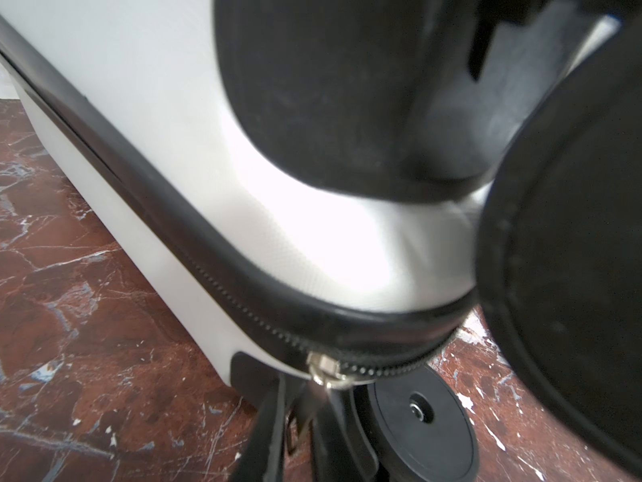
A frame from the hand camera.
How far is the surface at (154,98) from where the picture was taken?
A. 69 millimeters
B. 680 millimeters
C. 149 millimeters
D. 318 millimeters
A.

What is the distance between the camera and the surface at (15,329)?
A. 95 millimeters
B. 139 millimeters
B.

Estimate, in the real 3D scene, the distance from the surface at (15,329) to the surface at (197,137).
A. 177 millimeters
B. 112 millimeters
A.

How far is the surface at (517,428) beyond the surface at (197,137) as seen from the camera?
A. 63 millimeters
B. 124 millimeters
B.

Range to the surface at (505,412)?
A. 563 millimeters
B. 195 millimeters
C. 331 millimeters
B.

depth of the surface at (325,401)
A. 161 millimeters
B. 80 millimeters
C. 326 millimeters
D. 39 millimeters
B.

